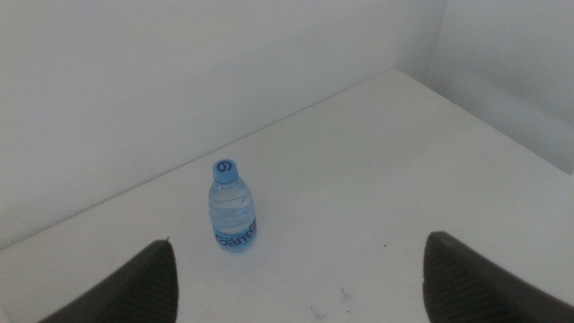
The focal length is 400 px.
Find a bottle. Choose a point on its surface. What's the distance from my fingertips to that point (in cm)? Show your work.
Where the fingertips would meet: at (304, 261), depth ≈ 11.9 cm
Bottle: at (231, 207), depth ≈ 53.4 cm
Forward = object depth - fingertip depth = 53.4 - 11.9 = 41.5 cm
Right of the fingertips ≈ -8.2 cm
Down from the fingertips ≈ 3.0 cm
Distance = sqrt(forward^2 + right^2 + down^2) = sqrt(41.5^2 + (-8.2)^2 + 3.0^2) = 42.4 cm
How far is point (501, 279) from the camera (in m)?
0.088
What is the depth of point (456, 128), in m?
0.787
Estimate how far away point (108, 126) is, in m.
0.612
